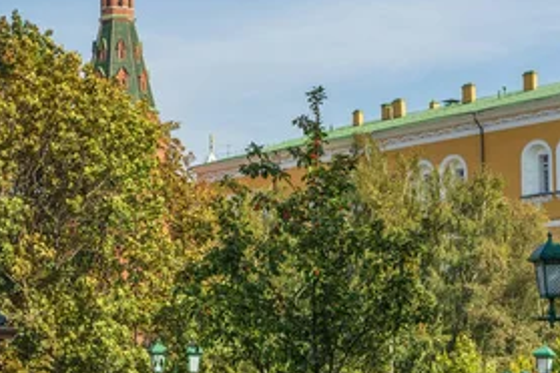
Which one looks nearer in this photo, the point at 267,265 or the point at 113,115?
the point at 267,265

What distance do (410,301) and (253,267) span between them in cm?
145

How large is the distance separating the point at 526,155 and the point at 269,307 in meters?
53.7

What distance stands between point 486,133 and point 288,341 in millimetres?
55248

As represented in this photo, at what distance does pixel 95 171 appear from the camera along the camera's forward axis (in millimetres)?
34792

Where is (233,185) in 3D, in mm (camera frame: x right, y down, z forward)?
(-433, -9, 15740)

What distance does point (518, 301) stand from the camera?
51.0 m

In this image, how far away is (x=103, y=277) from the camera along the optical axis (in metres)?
36.0

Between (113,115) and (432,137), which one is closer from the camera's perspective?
(113,115)

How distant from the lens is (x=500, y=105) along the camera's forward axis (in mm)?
68538

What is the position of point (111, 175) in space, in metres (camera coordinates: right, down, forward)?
(-3.54, -0.23, 35.13)

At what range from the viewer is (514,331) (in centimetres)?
4980

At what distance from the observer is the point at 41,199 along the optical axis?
35.6 meters

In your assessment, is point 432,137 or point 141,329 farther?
point 432,137

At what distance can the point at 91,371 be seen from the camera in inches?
1349

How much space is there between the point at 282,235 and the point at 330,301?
2.62 ft

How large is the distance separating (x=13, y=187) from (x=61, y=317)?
3.29 m

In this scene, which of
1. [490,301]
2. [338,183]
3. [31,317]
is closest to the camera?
[338,183]

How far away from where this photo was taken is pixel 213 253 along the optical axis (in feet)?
50.1

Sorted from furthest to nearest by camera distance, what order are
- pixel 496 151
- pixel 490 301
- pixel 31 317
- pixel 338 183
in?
1. pixel 496 151
2. pixel 490 301
3. pixel 31 317
4. pixel 338 183

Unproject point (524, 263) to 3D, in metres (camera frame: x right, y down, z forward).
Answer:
(7.42, 2.35, 51.53)

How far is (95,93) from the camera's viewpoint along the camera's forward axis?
3616 cm

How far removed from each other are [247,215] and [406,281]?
5.45 feet
